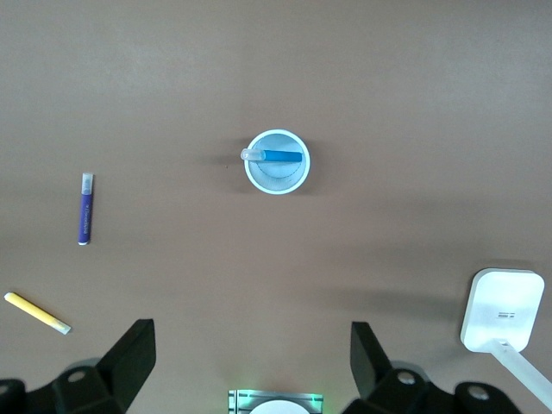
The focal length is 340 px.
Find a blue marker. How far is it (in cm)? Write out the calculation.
Location: (87, 177)
Opposite edges: (84, 244), (88, 173)
Size in pixels = √((88 - 84)² + (244 - 173)²) = 71 px
Actual size ≈ 13.0 cm
Depth = focal length · actual size / size in pixels = 340 · 13.0 / 71 = 62.3 cm
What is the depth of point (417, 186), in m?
0.563
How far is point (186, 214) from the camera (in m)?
0.587
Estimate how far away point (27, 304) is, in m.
0.636
